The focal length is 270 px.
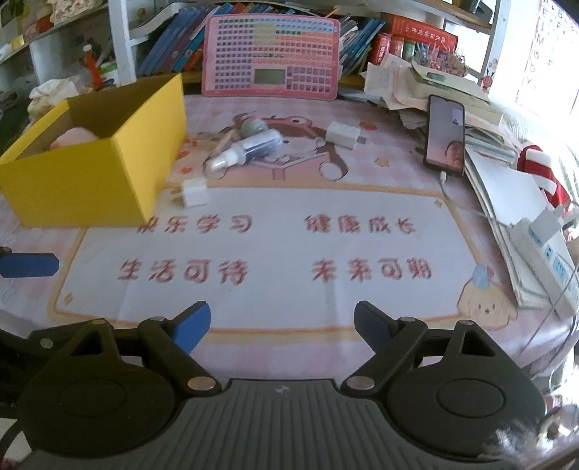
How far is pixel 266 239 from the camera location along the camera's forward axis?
288mm

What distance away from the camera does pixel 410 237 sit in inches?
11.82

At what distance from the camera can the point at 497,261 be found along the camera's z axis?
28.0 cm

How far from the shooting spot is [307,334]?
0.222 meters

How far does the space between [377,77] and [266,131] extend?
1.097 feet

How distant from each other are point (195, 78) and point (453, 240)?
66.0 cm

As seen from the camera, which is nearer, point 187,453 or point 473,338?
point 187,453

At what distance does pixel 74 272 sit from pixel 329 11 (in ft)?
2.592

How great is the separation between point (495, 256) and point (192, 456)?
0.403 meters

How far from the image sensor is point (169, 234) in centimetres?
28.5

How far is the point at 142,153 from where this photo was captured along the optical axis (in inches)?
10.38

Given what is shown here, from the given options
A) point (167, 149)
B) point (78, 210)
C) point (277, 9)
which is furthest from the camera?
point (277, 9)

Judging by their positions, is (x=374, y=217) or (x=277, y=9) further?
(x=277, y=9)

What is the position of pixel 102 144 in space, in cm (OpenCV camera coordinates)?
(-16.4, -9.0, 20.0)

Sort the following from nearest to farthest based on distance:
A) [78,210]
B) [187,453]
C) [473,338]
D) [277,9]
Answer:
[187,453]
[473,338]
[78,210]
[277,9]

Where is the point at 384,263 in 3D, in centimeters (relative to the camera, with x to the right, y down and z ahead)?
(11.2, 2.4, 27.4)

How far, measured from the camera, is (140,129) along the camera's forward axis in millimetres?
250

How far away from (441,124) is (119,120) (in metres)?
0.569

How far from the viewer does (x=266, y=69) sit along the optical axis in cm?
53.5

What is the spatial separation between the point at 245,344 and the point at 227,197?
7.30 inches

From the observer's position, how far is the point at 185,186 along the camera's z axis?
0.977 feet

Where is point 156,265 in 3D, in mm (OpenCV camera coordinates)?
(-127, 26, 258)

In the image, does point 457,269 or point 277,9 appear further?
point 277,9
